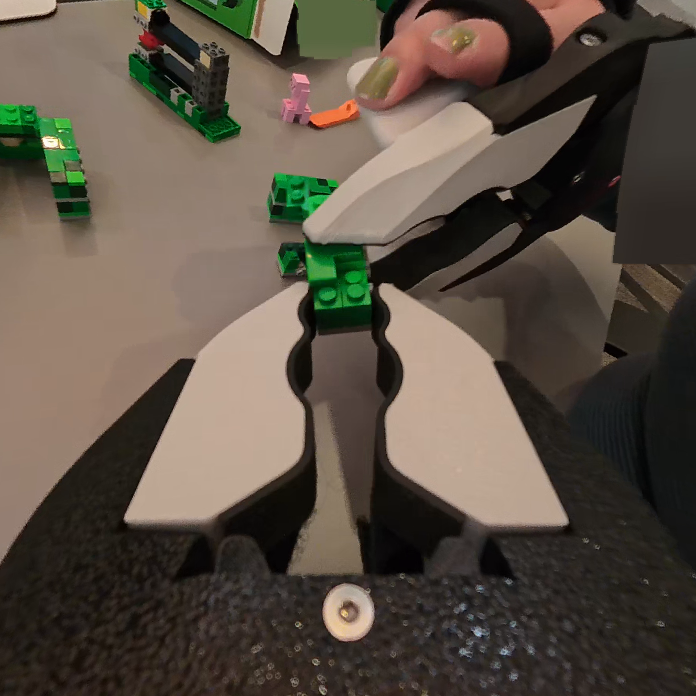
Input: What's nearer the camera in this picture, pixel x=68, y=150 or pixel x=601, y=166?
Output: Pixel x=601, y=166.
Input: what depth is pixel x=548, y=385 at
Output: 333 mm.
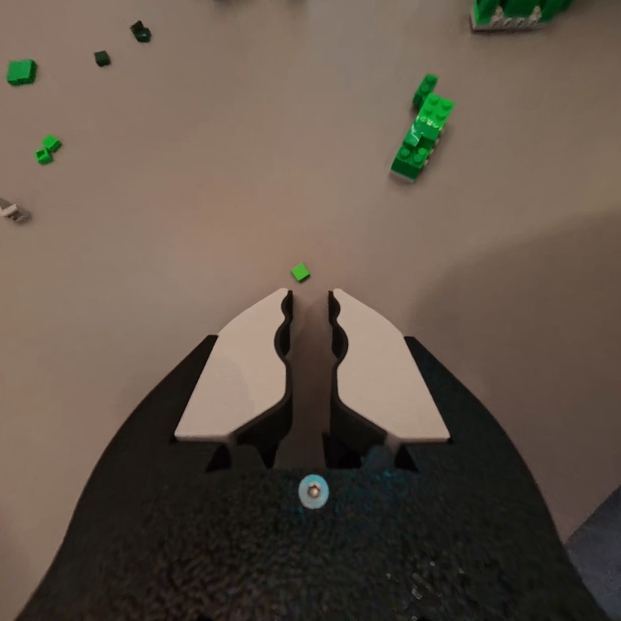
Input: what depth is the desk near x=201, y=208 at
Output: 160 mm.
